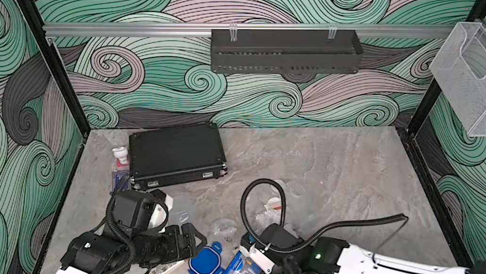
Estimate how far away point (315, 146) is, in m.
1.191
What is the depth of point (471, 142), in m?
0.988
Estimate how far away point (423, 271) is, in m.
0.483
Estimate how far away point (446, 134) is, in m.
1.094
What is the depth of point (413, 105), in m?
1.189
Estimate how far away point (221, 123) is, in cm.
125.4
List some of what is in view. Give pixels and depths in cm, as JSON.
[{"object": "white pink small bottle", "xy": [123, 164], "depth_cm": 110.8}, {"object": "black ribbed case", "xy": [183, 154], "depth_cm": 108.0}]
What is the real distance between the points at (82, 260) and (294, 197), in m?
0.688
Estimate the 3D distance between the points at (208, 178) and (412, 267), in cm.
67.7
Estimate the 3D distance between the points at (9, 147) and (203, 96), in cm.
58.1
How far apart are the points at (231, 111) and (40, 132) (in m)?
0.598
